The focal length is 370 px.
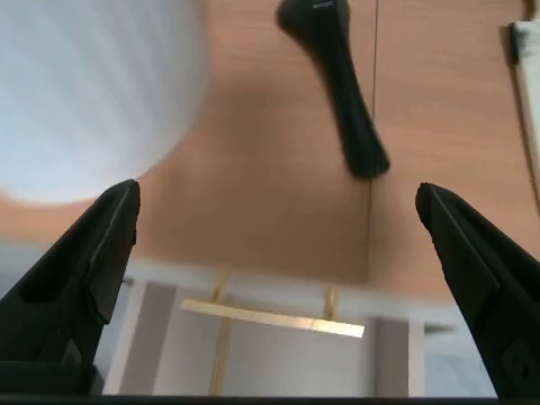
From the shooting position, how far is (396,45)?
0.813 feet

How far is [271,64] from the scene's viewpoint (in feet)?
0.766

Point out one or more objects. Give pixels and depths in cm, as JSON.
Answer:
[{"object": "black spoon", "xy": [339, 91], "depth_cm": 21.3}]

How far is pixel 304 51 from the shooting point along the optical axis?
9.32 inches

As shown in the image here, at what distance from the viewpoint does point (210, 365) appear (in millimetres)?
530

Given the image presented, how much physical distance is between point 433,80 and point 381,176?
8.0 cm

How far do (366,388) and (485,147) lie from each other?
424 mm

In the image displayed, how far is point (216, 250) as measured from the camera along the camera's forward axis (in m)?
0.192

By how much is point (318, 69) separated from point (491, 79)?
0.349 ft

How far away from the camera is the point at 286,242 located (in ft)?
0.635

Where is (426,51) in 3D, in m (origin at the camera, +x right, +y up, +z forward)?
(0.103, 0.099, 0.245)

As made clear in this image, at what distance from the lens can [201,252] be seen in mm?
192

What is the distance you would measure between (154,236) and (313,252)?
8.4cm

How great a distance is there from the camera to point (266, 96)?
226 mm

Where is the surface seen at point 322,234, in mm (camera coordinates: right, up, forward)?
(27, -17, 194)
